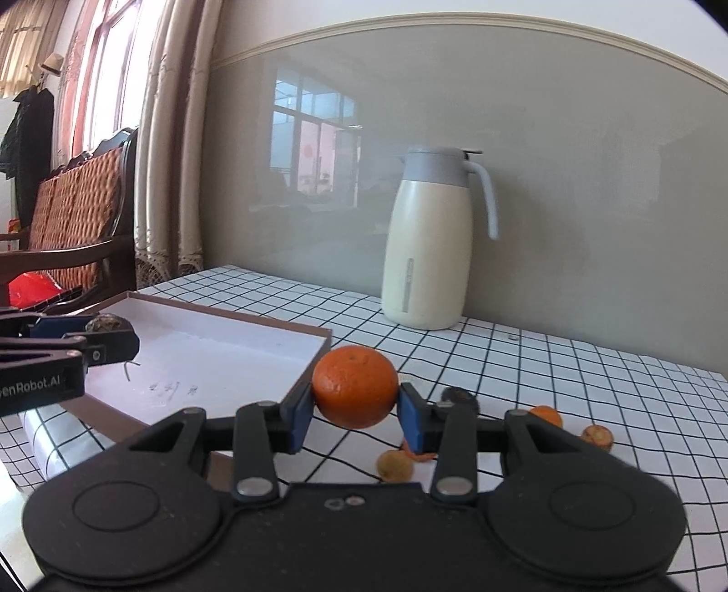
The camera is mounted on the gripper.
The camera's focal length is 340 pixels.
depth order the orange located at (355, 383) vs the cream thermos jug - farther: The cream thermos jug
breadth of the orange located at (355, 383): 0.035m
